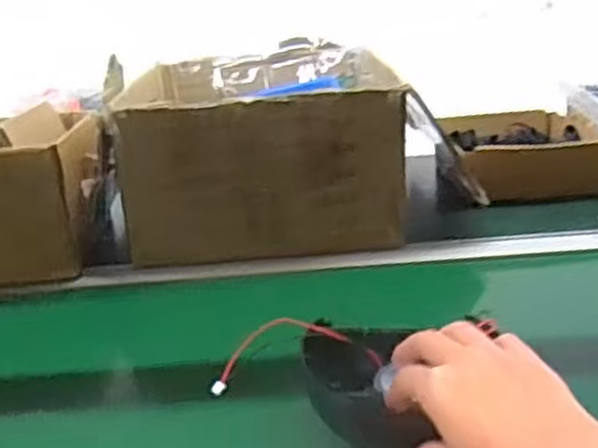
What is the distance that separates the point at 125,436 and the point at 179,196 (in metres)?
0.283

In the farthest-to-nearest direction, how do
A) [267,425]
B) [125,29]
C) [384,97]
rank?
[125,29] > [267,425] > [384,97]

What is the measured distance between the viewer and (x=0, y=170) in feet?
2.570

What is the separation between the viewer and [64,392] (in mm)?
868

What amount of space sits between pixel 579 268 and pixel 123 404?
0.520 meters

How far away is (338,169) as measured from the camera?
2.642 ft

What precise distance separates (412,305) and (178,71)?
51.2 centimetres

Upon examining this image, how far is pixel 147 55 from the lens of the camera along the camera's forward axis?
202.7 cm

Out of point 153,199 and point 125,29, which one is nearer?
point 153,199

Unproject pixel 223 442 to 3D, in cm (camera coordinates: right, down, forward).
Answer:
(-8.5, 24.3, 88.3)

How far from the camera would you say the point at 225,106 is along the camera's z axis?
781mm

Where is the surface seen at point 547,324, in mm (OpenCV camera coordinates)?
(275, 111, 869)

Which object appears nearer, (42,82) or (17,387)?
(17,387)

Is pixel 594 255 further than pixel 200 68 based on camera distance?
No

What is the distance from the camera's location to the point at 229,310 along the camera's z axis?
35.45 inches

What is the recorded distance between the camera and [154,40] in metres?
2.012

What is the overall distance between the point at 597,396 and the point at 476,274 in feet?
0.597

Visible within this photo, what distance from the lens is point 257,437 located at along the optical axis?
880 mm

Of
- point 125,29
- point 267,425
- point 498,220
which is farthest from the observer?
point 125,29

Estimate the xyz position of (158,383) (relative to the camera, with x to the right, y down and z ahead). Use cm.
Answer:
(-15.7, 17.8, 88.7)

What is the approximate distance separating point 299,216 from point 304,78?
1.355 feet

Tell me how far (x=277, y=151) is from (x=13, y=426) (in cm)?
41.3

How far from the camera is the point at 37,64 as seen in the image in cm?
193.0
